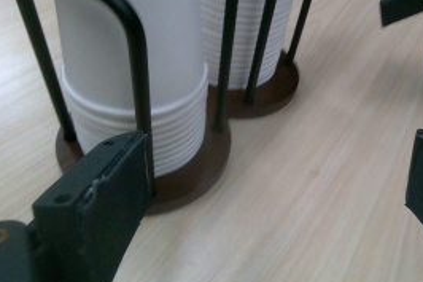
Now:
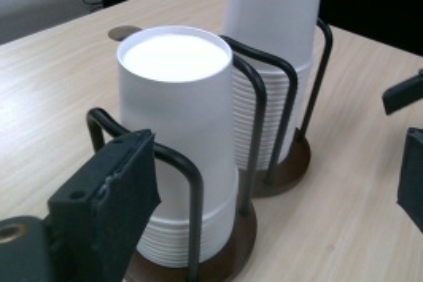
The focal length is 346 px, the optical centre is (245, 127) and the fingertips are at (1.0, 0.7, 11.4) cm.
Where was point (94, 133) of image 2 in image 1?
out of view
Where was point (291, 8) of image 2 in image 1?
out of view
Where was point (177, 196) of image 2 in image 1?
[118, 69]
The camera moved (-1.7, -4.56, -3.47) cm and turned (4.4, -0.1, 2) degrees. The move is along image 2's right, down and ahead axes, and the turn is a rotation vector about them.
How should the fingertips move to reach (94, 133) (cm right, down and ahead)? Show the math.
In image 1: out of view, so can't triangulate
Estimated depth ~ 17.1 cm
Right of the camera = (x - centre x) * depth / focal length = (94 - 245) * 17.1 / 346 = -7.5 cm
Down from the camera = (y - centre y) * depth / focal length = (133 - 127) * 17.1 / 346 = 0.3 cm
From the fingertips = (right, down, depth) - fingertips = (-7.5, 0.3, 17.1) - (1.0, 0.7, 11.4) = (-8.5, -0.4, 5.7) cm
Between the fingers? no
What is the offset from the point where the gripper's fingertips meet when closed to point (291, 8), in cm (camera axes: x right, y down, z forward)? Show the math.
In image 1: out of view, so can't triangulate
Estimated depth ~ 21.4 cm
Right of the camera = (x - centre x) * depth / focal length = (291 - 245) * 21.4 / 346 = 2.8 cm
Down from the camera = (y - centre y) * depth / focal length = (8 - 127) * 21.4 / 346 = -7.4 cm
From the fingertips = (right, down, depth) - fingertips = (2.8, -7.4, 21.4) - (1.0, 0.7, 11.4) = (1.8, -8.1, 10.0) cm
Between the fingers? no
